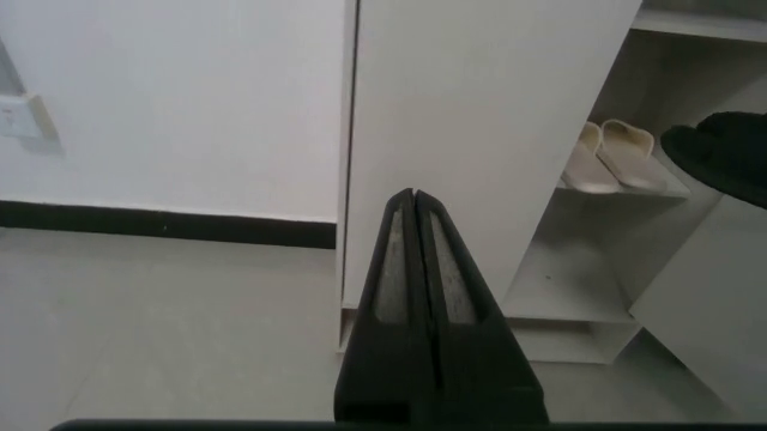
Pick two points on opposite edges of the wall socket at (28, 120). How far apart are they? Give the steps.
Physical size ~ 6.1 cm
Edges: (28, 95), (28, 137)
Size in the image = 137 - 95 = 42 px
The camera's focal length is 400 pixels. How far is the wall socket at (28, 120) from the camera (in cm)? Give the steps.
Distance from the camera = focal length * physical size / size in the image = 400 * 6.1 / 42 = 58.1 cm
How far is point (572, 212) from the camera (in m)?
0.663
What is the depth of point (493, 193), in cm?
37.8
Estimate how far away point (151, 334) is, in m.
0.562
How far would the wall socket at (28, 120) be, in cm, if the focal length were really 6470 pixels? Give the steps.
Distance from the camera = focal length * physical size / size in the image = 6470 * 6.1 / 42 = 939.7 cm
